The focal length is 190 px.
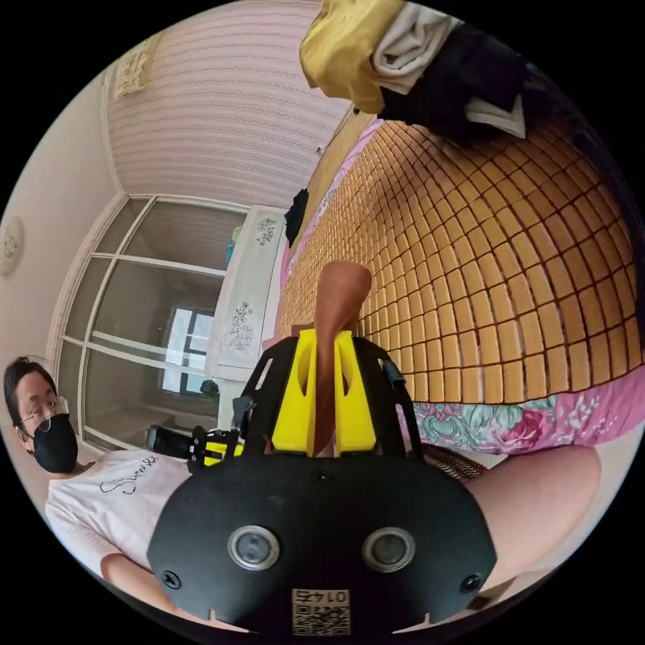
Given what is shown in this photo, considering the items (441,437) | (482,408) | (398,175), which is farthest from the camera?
(398,175)

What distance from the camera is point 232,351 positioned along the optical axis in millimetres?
1547

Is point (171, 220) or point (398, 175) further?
point (171, 220)

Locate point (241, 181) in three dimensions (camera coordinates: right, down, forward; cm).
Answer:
(-93.9, -165.3, 162.4)

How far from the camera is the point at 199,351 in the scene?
5.443 feet

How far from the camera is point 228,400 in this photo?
1.562 meters

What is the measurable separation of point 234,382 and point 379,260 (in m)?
1.695

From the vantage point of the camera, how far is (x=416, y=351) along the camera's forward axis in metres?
0.262

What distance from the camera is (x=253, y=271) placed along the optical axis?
1747 mm

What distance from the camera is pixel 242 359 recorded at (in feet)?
5.096

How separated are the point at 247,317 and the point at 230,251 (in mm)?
919

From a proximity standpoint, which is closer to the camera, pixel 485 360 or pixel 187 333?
pixel 485 360

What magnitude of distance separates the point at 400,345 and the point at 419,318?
55mm

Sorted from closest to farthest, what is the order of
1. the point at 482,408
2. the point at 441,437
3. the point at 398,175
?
the point at 482,408, the point at 441,437, the point at 398,175

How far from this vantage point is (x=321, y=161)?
51.03 inches

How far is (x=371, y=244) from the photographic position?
425 mm

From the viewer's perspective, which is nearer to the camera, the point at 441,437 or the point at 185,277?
the point at 441,437

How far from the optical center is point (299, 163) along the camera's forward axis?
58.40 inches

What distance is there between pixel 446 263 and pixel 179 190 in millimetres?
2846

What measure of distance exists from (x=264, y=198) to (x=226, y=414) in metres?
2.402

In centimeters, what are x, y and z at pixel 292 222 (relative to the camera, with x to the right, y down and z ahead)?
(-31.1, -103.2, 165.1)

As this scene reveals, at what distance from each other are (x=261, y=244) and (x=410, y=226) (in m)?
1.879

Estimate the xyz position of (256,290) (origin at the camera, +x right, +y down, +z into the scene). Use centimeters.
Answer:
(-65.2, -35.9, 170.8)
